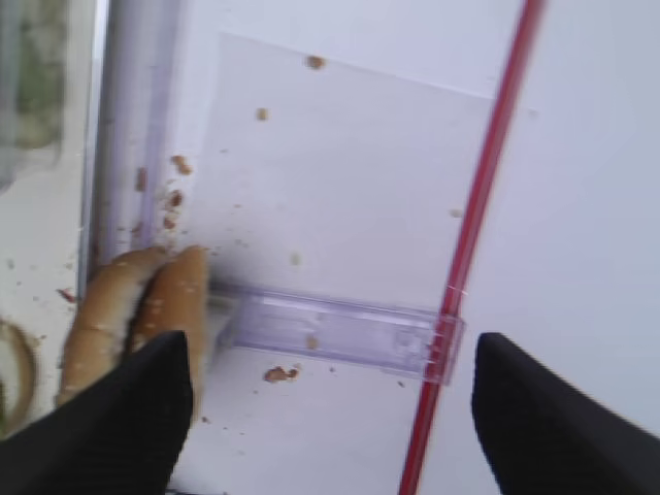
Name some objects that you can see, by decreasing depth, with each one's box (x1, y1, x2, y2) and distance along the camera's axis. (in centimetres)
brown crumb: [264, 366, 290, 384]; 28.0 cm
brown crumb: [306, 335, 320, 350]; 27.5 cm
brown crumb: [170, 190, 184, 207]; 25.8 cm
brown crumb: [135, 167, 146, 193]; 25.5 cm
brown crumb: [171, 155, 193, 175]; 25.4 cm
brown crumb: [256, 108, 269, 121]; 24.7 cm
brown crumb: [306, 56, 326, 70]; 24.0 cm
clear plastic container: [0, 0, 69, 192]; 22.2 cm
brown bread roll: [132, 245, 208, 419]; 19.6 cm
brown bread roll: [56, 248, 167, 405]; 18.7 cm

